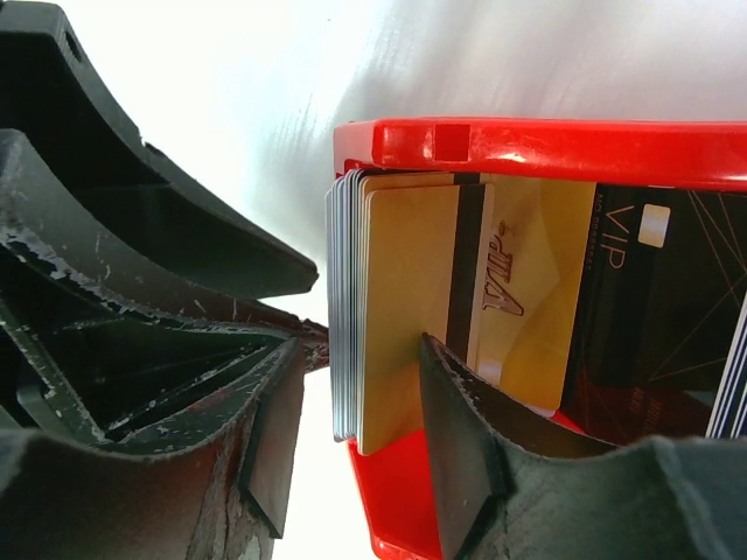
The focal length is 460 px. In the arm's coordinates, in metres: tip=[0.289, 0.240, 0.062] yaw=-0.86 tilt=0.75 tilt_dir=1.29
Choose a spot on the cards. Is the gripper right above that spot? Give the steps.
Cards: at (403, 292)
Where the gripper would land: (417, 304)
Offset right in the picture: about 0.017 m (measured parallel to the ground, though from here the point appears left of the landing spot)
Offset up in the picture: about 0.023 m
Picture right, in the arm's axes = (cos(yaw), sin(yaw)) = (cos(-0.86), sin(-0.86)) = (0.652, -0.758)
Picture up, in the arm's axes = (-sin(yaw), cos(yaw)) = (0.758, 0.652)
Move = offset right * picture right + offset up * picture up = 0.017 * (0.652, -0.758) + 0.023 * (0.758, 0.652) = (0.029, 0.002) m
Goal = tip + move = (0.289, 0.240) + (0.029, 0.002) = (0.318, 0.242) m
Distance to move = sqrt(0.029^2 + 0.002^2) = 0.029 m
Lined up (within 0.02 m)? 0.029 >= 0.02, so no
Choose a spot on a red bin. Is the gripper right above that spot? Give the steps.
Red bin: at (549, 146)
Where the gripper would land: (417, 304)
Offset right in the picture: about 0.055 m
Offset up in the picture: about 0.061 m
Picture right, in the arm's axes = (cos(yaw), sin(yaw)) = (cos(-0.86), sin(-0.86)) = (0.652, -0.758)
Picture up, in the arm's axes = (-sin(yaw), cos(yaw)) = (0.758, 0.652)
Move = offset right * picture right + offset up * picture up = 0.055 * (0.652, -0.758) + 0.061 * (0.758, 0.652) = (0.082, -0.002) m
Goal = tip + move = (0.289, 0.240) + (0.082, -0.002) = (0.371, 0.238) m
Distance to move = sqrt(0.082^2 + (-0.002)^2) = 0.082 m
Lined up (within 0.02 m)? 0.082 >= 0.02, so no
